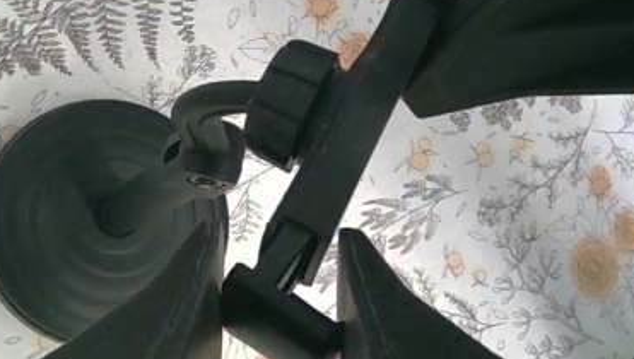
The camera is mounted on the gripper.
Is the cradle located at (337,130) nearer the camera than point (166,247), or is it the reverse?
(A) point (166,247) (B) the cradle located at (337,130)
(B) the cradle located at (337,130)

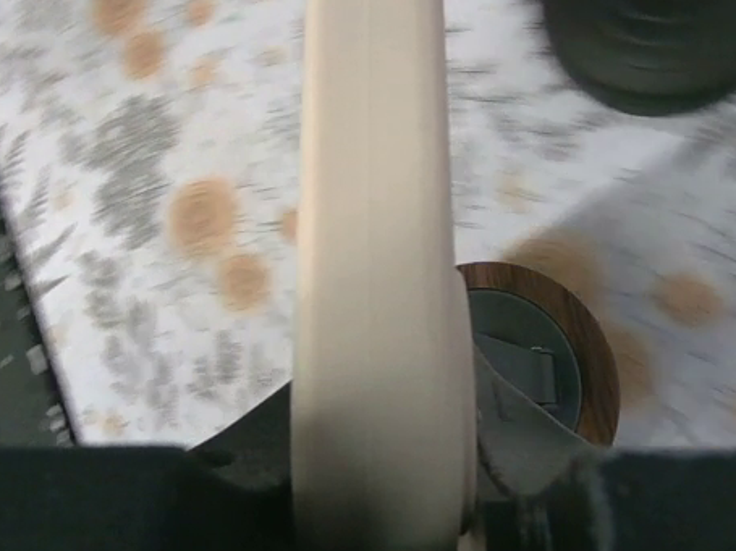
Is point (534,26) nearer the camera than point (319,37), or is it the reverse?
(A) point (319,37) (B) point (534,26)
(A) point (319,37)

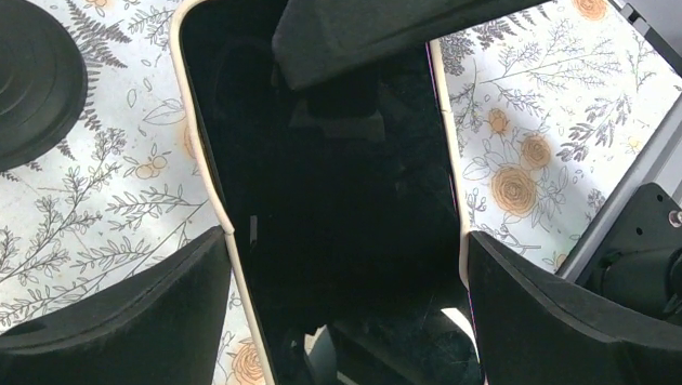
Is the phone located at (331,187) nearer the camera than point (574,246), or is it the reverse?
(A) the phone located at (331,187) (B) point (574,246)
(A) the phone located at (331,187)

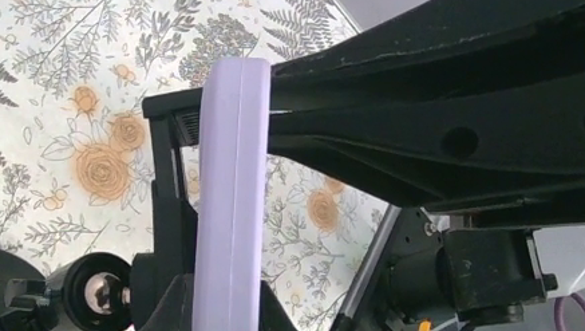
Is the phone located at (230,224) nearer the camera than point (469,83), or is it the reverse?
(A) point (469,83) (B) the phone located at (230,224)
(B) the phone located at (230,224)

